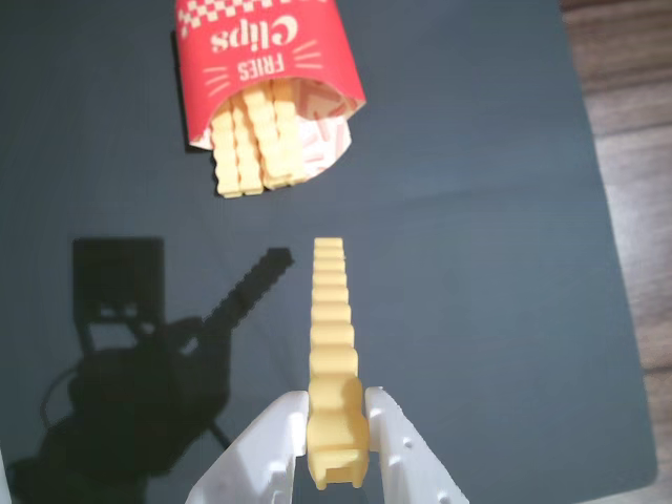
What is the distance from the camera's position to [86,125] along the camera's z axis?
0.281 meters

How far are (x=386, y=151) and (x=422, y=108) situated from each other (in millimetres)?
28

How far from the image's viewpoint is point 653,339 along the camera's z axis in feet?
0.854

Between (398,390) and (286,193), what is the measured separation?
107mm

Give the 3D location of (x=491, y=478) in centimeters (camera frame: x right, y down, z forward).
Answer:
(5.6, 11.2, 25.7)

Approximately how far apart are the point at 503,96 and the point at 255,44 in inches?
4.89

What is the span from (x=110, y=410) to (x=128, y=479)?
40mm

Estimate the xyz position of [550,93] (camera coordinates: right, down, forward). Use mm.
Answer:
(88, -79, 273)

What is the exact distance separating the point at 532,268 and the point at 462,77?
10.0cm

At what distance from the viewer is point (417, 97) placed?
0.900 feet

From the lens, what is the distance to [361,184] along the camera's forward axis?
0.271 meters

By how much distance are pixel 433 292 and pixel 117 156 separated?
0.180 m

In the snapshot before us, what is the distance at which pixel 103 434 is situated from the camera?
0.870 ft

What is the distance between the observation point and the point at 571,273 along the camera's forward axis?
265 millimetres

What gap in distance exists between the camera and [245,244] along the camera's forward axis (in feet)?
0.890

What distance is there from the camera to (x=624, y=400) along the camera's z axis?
0.846 ft

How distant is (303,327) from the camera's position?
26.7cm

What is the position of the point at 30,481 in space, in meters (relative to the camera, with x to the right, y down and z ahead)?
(-0.216, 0.145, 0.263)
